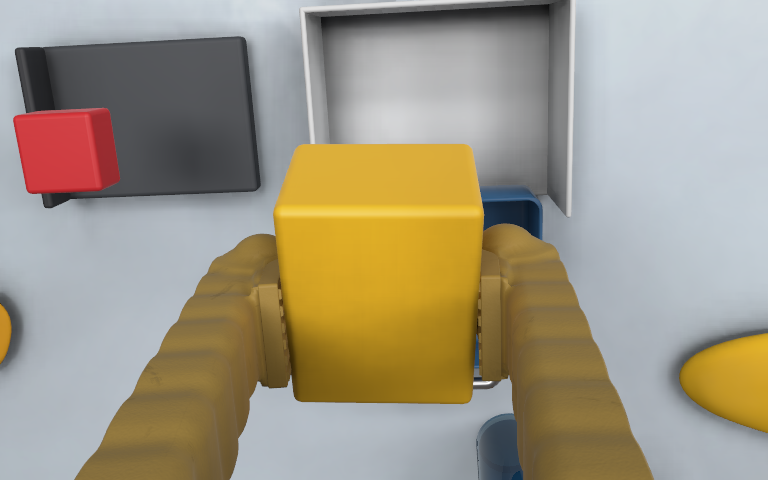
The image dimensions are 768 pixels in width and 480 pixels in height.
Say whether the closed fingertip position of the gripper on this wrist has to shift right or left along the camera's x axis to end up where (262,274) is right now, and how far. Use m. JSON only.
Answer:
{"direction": "left", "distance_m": 0.036}

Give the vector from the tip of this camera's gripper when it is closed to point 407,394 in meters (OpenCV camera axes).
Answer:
(0.007, 0.030, -0.019)

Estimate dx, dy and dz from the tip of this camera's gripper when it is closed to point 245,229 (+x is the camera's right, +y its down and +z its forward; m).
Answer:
(-0.116, -0.026, 0.353)

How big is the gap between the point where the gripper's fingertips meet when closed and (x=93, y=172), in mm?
227

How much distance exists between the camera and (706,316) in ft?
1.925

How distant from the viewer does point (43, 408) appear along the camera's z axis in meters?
0.642

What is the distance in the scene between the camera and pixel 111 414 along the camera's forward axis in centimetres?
64.0

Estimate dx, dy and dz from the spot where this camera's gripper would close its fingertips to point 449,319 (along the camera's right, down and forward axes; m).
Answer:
(0.018, 0.005, -0.034)

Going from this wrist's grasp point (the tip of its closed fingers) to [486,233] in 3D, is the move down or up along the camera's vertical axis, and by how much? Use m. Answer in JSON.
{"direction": "up", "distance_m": 0.020}

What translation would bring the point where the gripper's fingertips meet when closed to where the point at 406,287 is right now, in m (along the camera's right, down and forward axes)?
(0.006, -0.004, -0.040)

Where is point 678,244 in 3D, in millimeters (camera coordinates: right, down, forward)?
(241, 4, 571)

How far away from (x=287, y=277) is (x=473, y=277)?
0.051 m

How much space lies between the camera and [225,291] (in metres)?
0.201

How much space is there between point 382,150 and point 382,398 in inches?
3.00

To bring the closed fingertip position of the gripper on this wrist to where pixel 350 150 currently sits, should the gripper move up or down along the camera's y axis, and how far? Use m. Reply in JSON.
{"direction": "up", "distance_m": 0.045}

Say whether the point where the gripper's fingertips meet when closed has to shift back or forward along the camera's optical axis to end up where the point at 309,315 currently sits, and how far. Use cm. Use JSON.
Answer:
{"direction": "back", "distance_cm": 3.3}

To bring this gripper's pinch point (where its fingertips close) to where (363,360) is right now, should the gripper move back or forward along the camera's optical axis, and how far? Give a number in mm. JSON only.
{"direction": "back", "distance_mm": 25}

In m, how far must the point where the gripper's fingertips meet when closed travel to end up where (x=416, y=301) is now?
0.038

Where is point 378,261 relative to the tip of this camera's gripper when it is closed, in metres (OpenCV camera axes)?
(-0.002, -0.012, -0.044)
